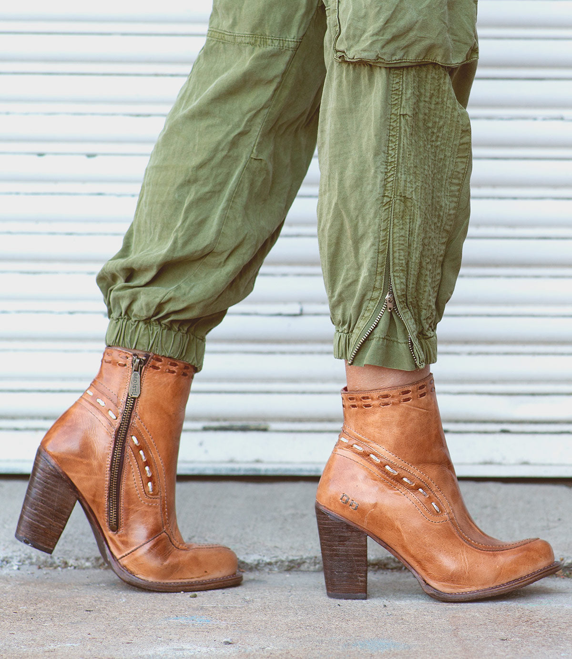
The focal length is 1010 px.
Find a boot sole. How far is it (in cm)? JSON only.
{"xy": [361, 571], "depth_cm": 104.2}
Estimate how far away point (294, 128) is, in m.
1.15
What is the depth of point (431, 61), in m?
0.97
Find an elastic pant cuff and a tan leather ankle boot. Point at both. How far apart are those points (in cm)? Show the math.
Elastic pant cuff: pixel (383, 351), depth ≈ 99.6 cm
Tan leather ankle boot: pixel (409, 506), depth ≈ 102.4 cm
Difference in the image plane ≈ 15.9 cm
Depth difference = 102.4 − 99.6 = 2.8 cm
Straight-line distance = √(difference in the image plane² + depth difference²) = √(15.9² + 2.8²) = 16.1 cm
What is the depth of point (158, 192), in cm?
110.1
